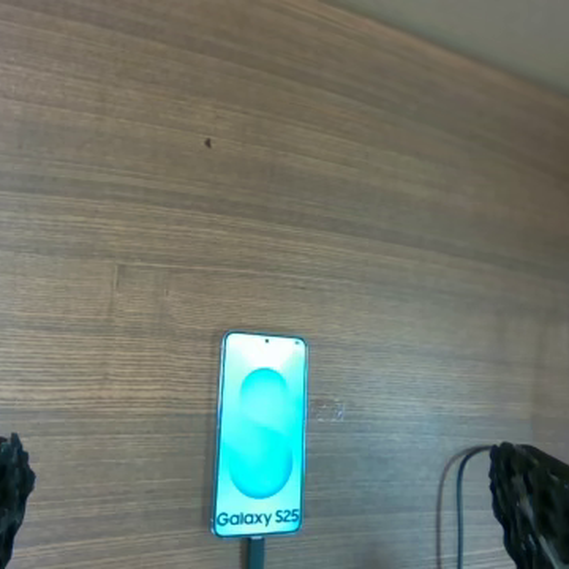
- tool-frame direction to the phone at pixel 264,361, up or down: down
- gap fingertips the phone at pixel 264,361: 30 cm
